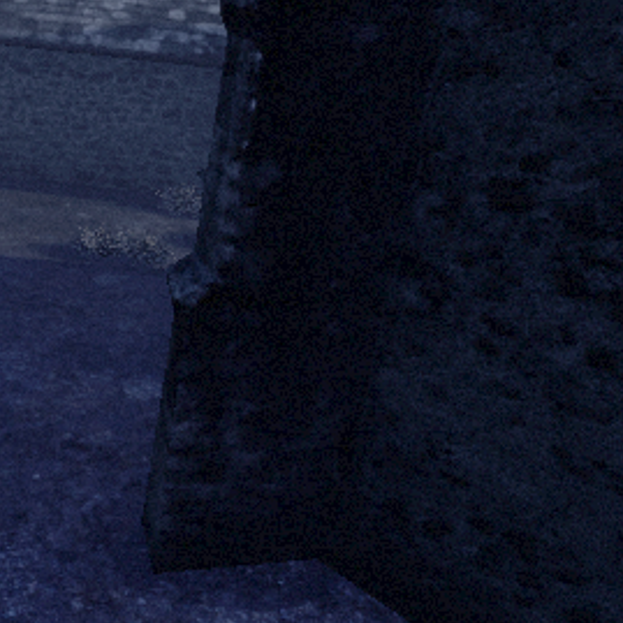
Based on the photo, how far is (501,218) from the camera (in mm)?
4521

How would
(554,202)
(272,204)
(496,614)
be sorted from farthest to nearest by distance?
(496,614), (272,204), (554,202)

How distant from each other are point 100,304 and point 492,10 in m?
6.92

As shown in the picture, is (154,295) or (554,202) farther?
(154,295)

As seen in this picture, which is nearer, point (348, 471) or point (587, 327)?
point (587, 327)

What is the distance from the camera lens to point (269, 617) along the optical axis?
5.33 m

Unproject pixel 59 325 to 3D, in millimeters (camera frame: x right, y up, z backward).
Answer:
(-3234, -172, -8996)

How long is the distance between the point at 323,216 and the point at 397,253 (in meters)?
0.56

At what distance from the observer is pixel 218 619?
5.20 metres

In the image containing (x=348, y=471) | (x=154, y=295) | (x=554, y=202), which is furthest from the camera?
(x=154, y=295)

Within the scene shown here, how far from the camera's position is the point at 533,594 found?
4.94 m

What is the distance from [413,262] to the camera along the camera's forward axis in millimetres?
4912

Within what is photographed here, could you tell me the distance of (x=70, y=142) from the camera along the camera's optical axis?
49.4 ft

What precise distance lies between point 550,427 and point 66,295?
23.5ft

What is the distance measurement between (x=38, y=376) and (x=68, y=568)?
2.98m

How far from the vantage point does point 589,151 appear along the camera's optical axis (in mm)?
4172

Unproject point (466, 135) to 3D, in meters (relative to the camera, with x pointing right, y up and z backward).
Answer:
(0.86, 1.03, -4.53)

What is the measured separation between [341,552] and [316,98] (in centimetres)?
341

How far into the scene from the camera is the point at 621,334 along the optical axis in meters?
4.29

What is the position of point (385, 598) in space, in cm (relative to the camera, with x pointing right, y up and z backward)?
(49, -212, -567)

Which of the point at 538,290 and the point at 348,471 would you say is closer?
the point at 538,290

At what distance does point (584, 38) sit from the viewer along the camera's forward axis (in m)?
4.06

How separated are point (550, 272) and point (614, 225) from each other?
42 centimetres
